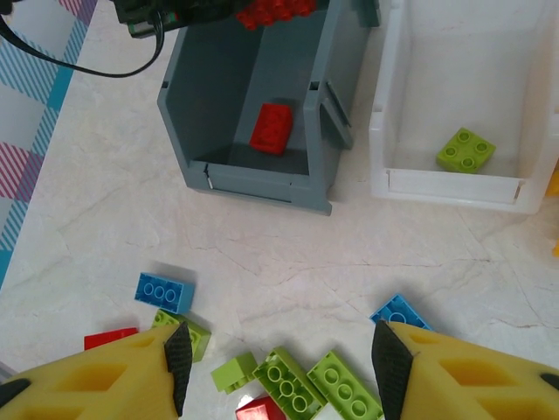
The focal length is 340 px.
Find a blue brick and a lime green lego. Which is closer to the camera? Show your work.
Blue brick: pixel (169, 295), depth ≈ 37.3 cm
Lime green lego: pixel (466, 152), depth ≈ 28.0 cm
Comparison: 28.0 < 37.3
Closer to the camera: lime green lego
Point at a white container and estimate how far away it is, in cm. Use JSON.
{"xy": [472, 65], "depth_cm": 31.2}
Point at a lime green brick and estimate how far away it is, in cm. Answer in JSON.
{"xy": [338, 384], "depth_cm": 29.5}
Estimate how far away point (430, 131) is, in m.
0.32
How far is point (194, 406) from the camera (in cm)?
35.4
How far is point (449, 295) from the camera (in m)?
0.28
